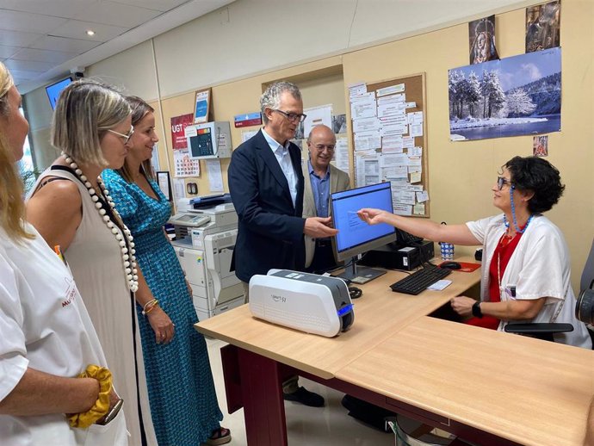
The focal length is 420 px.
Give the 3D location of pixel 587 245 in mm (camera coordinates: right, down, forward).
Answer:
(1548, 122, 2213)

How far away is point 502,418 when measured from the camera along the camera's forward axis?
3.37 feet

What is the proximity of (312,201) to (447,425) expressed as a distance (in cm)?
182

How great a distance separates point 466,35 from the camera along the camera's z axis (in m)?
2.40

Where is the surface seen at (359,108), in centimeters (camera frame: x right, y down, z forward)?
(44, -82, 295)

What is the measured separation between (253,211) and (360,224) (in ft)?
1.94

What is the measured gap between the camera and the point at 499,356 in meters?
1.33

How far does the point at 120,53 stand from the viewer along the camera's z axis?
503 cm

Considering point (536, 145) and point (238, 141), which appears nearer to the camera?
point (536, 145)

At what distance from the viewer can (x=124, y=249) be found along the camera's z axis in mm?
1427

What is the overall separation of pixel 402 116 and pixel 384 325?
1.62 meters

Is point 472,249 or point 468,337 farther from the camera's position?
point 472,249

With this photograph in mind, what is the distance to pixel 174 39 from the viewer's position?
428 cm

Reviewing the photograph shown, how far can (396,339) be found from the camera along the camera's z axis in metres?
1.49

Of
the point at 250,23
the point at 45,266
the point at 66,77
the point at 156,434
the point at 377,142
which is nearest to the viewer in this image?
the point at 45,266

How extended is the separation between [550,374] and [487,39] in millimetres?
1882

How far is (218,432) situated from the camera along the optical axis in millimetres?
2068

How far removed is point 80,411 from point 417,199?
2380 millimetres

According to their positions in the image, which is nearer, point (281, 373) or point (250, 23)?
point (281, 373)

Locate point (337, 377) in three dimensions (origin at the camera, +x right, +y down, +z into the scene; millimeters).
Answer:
(127, 478, 1285)

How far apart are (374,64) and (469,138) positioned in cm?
83

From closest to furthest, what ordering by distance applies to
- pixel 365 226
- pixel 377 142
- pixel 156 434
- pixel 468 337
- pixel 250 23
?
pixel 468 337 → pixel 156 434 → pixel 365 226 → pixel 377 142 → pixel 250 23

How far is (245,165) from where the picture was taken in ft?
6.89
